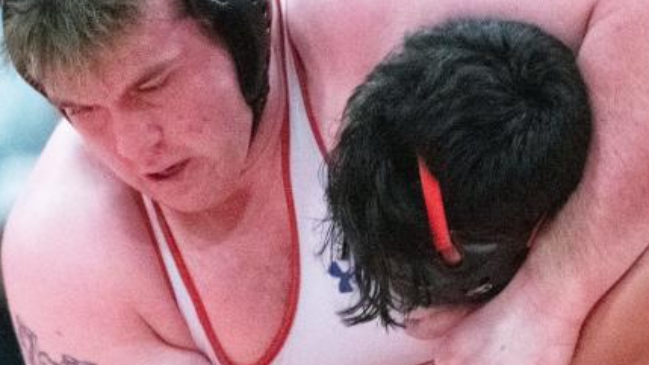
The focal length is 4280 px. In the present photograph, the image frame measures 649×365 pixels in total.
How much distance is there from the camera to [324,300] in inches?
254

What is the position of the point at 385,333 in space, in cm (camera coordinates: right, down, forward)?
(9, 23, 642)

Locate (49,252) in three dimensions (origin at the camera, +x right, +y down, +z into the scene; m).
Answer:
(-0.41, 0.10, 6.43)

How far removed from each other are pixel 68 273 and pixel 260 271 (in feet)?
0.98

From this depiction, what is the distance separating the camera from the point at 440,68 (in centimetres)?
567

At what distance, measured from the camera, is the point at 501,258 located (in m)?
5.85

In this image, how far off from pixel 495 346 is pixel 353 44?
676mm

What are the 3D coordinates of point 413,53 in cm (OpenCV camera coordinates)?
(12, -17, 579)

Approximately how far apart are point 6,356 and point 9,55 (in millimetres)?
5672

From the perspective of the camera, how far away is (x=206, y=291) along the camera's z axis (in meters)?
6.45

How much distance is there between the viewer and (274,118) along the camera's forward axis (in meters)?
6.44

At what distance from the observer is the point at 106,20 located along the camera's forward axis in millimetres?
5805

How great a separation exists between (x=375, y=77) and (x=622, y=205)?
0.38 metres

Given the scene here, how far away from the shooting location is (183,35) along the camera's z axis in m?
5.99

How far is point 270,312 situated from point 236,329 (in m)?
0.06

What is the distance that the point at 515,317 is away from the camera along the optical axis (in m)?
5.86

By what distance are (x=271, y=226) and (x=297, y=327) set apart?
0.16 metres

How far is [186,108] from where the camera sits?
19.8 feet
